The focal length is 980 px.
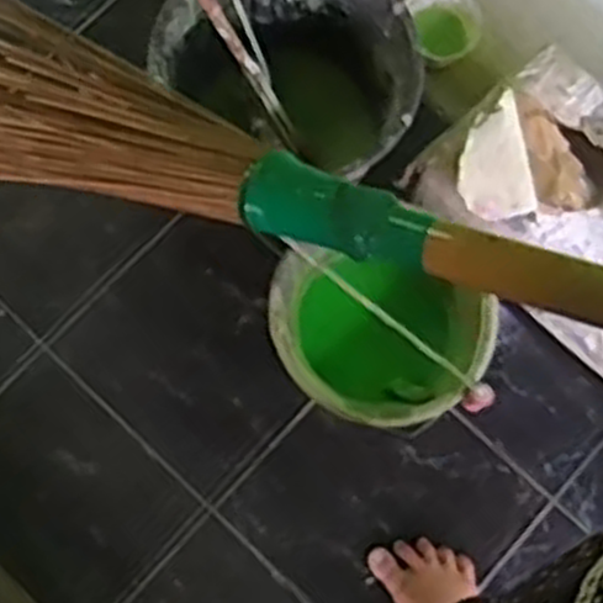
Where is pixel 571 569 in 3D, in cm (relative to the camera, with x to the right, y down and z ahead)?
(11.1, 11.0, 41.6)

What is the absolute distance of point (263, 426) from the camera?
4.192 ft

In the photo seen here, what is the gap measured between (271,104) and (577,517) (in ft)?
2.140

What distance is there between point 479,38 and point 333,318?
19.29 inches

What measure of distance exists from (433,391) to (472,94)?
48.8 centimetres

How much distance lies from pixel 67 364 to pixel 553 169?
66.6cm

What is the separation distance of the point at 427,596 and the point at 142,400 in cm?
43.2

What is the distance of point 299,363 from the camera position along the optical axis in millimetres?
1112

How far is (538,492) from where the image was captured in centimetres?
128.1

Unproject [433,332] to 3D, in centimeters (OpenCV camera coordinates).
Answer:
(14.9, 3.4, 112.2)

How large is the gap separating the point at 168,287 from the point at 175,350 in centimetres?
8.5

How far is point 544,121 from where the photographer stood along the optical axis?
123.1 centimetres

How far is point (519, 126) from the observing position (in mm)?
1188

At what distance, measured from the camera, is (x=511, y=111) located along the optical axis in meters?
1.184

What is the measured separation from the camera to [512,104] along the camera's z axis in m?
1.189

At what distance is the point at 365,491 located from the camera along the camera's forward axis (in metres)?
1.252

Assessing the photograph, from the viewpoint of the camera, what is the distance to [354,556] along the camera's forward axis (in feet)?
4.065

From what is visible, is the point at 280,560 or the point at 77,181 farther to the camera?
the point at 280,560

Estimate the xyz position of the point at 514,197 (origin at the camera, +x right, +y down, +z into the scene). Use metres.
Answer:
(0.252, -0.124, 1.170)
